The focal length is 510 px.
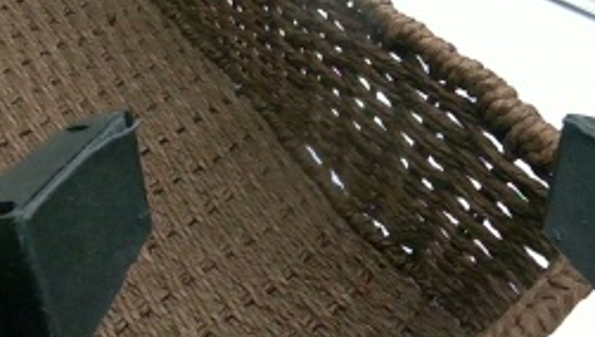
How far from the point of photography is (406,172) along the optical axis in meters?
0.197

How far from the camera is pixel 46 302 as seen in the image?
0.228 feet

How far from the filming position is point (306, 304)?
0.226m

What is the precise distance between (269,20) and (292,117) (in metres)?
0.052

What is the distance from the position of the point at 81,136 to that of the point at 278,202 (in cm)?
17.2

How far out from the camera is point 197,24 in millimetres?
303

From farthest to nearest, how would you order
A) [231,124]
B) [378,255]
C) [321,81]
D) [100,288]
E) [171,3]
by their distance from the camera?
[171,3]
[231,124]
[378,255]
[321,81]
[100,288]

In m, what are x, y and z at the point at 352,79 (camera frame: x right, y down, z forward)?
(0.021, -0.034, 0.197)

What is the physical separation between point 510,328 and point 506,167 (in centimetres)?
5.7

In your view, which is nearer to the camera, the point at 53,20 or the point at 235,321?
the point at 235,321

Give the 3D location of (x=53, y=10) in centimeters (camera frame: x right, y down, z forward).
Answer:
(-15.5, -10.0, 33.5)

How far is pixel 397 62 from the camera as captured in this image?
170 mm

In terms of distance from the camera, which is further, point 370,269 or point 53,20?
point 53,20

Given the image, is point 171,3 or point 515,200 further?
point 171,3

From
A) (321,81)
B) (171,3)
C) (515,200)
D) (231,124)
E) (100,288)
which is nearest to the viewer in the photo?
(100,288)

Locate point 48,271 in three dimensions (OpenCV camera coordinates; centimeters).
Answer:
(-3.4, 1.4, 7.0)

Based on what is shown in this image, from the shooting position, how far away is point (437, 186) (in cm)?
18.5

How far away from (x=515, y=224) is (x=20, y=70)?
0.929 ft

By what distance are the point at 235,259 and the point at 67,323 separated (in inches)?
6.49

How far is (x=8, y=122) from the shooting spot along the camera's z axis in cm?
28.3

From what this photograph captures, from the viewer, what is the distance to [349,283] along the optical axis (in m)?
0.231

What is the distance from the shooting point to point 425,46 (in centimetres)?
15.5

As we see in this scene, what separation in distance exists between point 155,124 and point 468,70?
18.7cm
